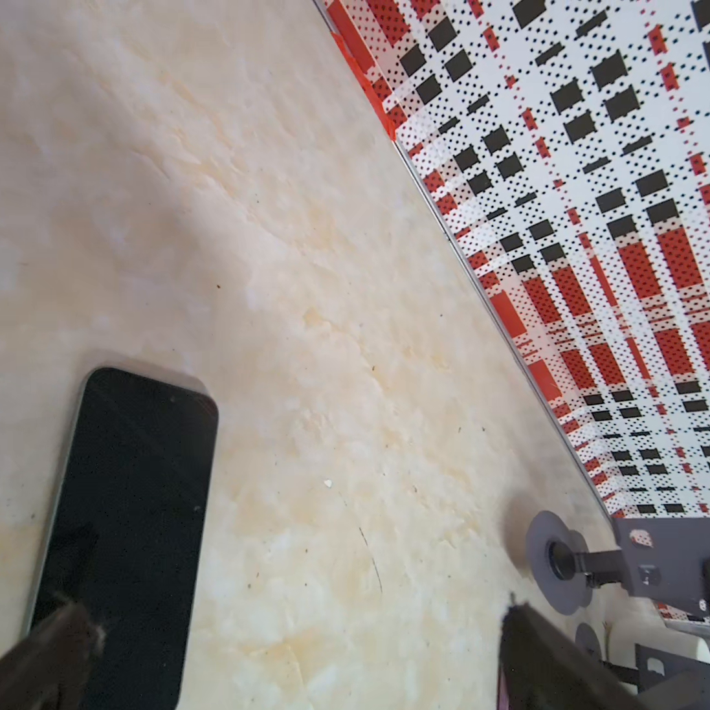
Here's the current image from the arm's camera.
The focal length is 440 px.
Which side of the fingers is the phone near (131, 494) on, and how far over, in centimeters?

left 7.5

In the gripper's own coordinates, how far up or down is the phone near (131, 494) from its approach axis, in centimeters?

down 4.9

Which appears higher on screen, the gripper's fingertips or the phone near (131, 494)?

The phone near (131, 494)

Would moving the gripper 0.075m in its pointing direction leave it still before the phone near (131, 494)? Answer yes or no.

Yes

